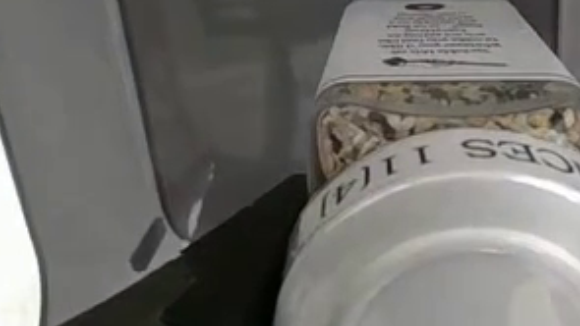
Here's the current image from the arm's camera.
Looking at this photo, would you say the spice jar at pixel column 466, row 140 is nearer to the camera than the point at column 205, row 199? Yes.
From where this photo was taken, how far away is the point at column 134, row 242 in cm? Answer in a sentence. The point at column 134, row 242 sits about 21.3 cm away.
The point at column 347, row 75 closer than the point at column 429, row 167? No.
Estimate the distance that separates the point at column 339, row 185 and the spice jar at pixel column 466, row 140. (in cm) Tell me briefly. About 1.6 cm.
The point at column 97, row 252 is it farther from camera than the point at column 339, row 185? Yes.
